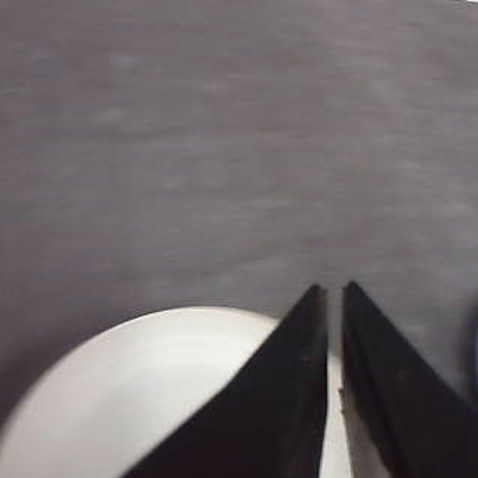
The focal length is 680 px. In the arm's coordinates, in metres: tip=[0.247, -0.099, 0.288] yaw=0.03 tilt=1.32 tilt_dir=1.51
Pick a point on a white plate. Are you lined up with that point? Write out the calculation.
White plate: at (147, 411)
Where the gripper would land, going straight down: below the picture
Error right in the picture ~ -0.023 m
Error up in the picture ~ 0.136 m
Picture right, in the arm's axes = (cos(yaw), sin(yaw)) = (cos(0.03), sin(0.03)) = (1.000, 0.030)
Picture up, in the arm's axes = (-sin(yaw), cos(yaw)) = (-0.030, 1.000)
Move = error right * picture right + error up * picture up = -0.023 * (1.000, 0.030) + 0.136 * (-0.030, 1.000) = (-0.027, 0.135) m
Goal = tip + move = (0.247, -0.099) + (-0.027, 0.135) = (0.220, 0.036) m
Distance to move = sqrt((-0.027)**2 + 0.135**2) = 0.138 m
Lined up (within 0.02 m)? 0.138 >= 0.02, so no
